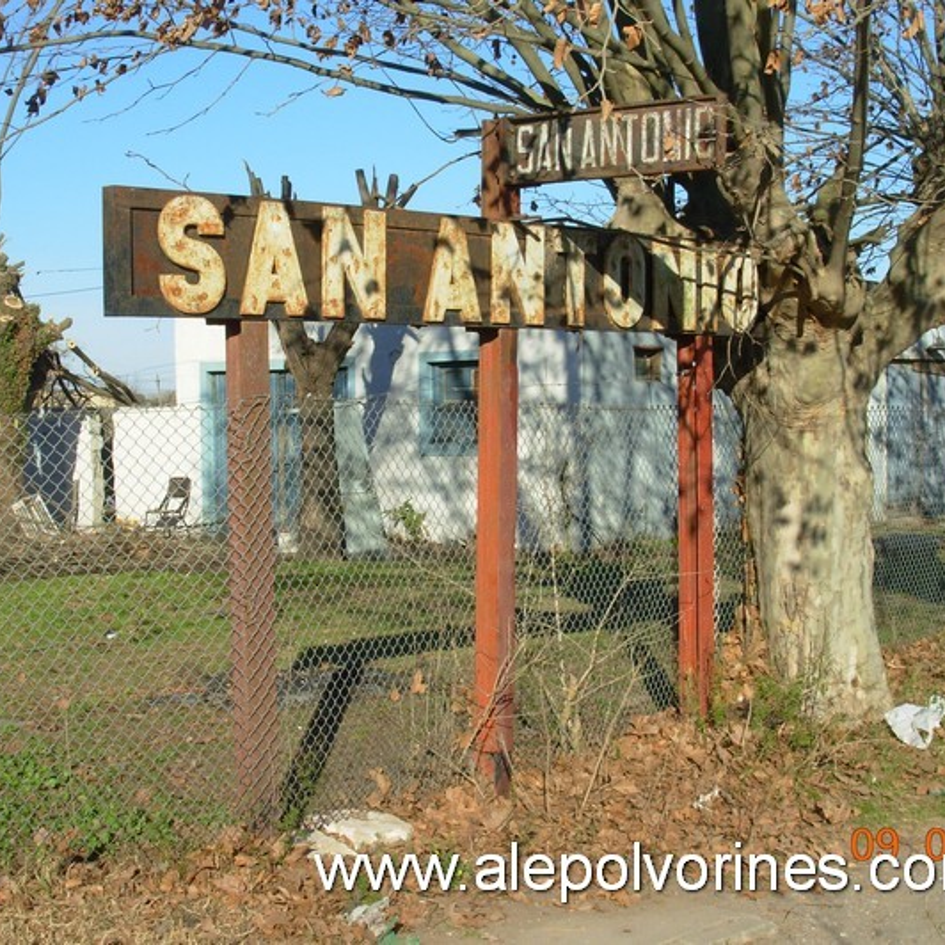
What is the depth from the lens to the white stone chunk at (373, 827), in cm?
574.6
